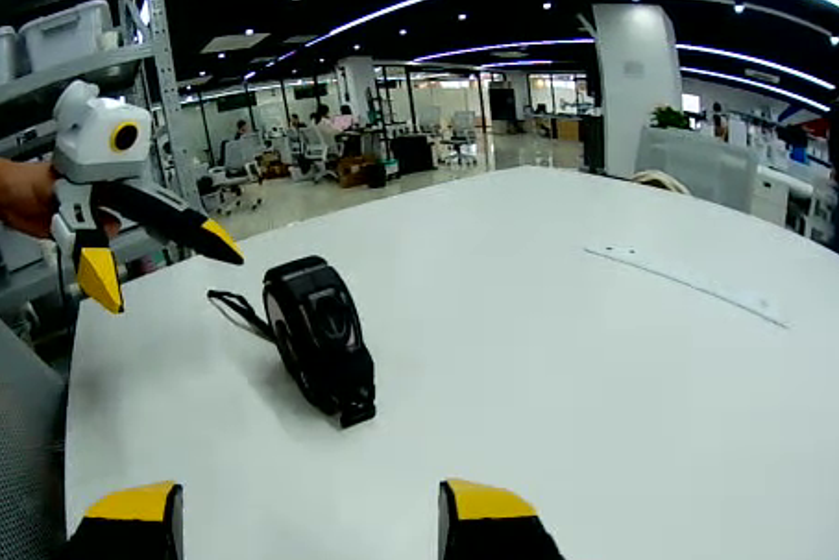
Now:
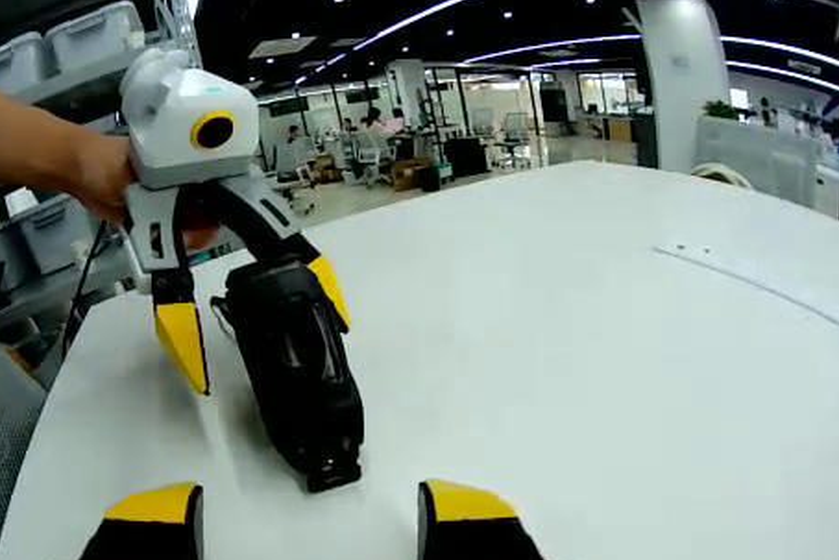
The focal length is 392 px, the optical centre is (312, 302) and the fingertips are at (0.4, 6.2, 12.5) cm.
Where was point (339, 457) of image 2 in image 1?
[360, 400]
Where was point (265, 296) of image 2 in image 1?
[299, 289]
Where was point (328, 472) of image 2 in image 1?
[353, 413]
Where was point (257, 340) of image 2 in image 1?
[297, 320]
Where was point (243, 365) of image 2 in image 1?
[271, 346]
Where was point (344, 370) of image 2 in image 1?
[361, 341]
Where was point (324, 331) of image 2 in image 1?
[351, 312]
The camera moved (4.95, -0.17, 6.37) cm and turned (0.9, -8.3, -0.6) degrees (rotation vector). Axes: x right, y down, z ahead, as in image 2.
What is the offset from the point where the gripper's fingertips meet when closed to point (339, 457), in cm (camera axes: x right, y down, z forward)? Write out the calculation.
Match in image 1: (360, 400)
Lens distortion: small
Corrected for the turn = (360, 400) rotated by (-0.9, 8.3, 0.6) degrees = (418, 410)
Shift in x = 418 − 339 = 79 px
Pixels from centre = 418 − 312 = 106 px
Depth = (focal length × move right − pixels from centre × move ahead) / shift = (392 × 4.95 − 106 × 6.37) / 79 = (1940.4 − 675.22) / 79 = 1265.18 / 79 = 16.0 cm
Right of the camera ≈ 1.2 cm
Down from the camera ≈ 6.6 cm
Offset = (right, down, depth) − fingertips = (1.2, 6.6, 16.0) − (0.4, 6.2, 12.5) = (0.8, 0.4, 3.5) cm
Between the fingers? no
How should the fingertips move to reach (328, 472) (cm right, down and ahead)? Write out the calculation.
Match in image 1: (353, 413)
Lens distortion: small
Corrected for the turn = (353, 413) rotated by (-0.9, 8.3, 0.6) degrees = (411, 423)
Shift in x = 411 − 328 = 83 px
Pixels from centre = 411 − 312 = 99 px
Depth = (focal length × move right − pixels from centre × move ahead) / shift = (392 × 4.95 − 99 × 6.37) / 83 = (1940.4 − 630.63) / 83 = 1309.77 / 83 = 15.8 cm
Right of the camera ≈ 0.7 cm
Down from the camera ≈ 7.3 cm
Offset = (right, down, depth) − fingertips = (0.7, 7.3, 15.8) − (0.4, 6.2, 12.5) = (0.3, 1.1, 3.3) cm
Between the fingers? no
